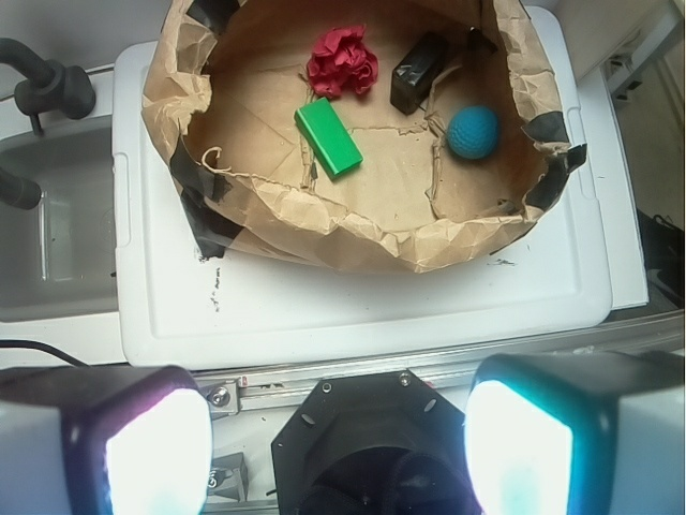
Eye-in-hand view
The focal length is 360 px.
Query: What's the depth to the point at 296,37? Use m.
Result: The camera is 0.277 m from the point at 296,37.
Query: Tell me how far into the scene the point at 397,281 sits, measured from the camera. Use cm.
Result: 27.3 cm from the camera.
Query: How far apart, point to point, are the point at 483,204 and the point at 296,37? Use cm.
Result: About 19.9 cm.
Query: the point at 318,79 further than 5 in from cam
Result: yes
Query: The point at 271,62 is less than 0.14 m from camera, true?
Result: no
